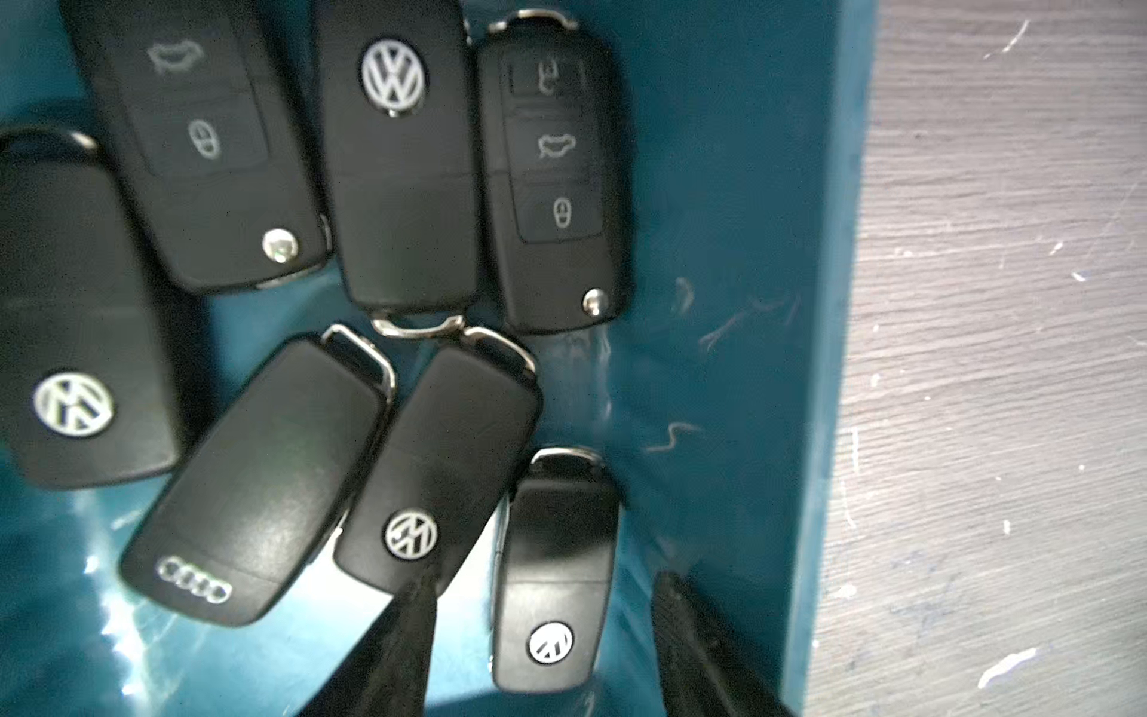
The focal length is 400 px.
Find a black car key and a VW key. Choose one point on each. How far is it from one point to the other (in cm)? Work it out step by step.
Black car key: pixel (189, 88), depth ≈ 7.3 cm
VW key: pixel (547, 76), depth ≈ 8.5 cm
Difference in the image plane ≈ 6.6 cm
Depth difference = 8.5 − 7.3 = 1.2 cm
Straight-line distance = √(difference in the image plane² + depth difference²) = √(6.6² + 1.2²) = 6.7 cm
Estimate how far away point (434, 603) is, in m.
0.091
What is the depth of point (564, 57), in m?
0.086
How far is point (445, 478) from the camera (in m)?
0.096
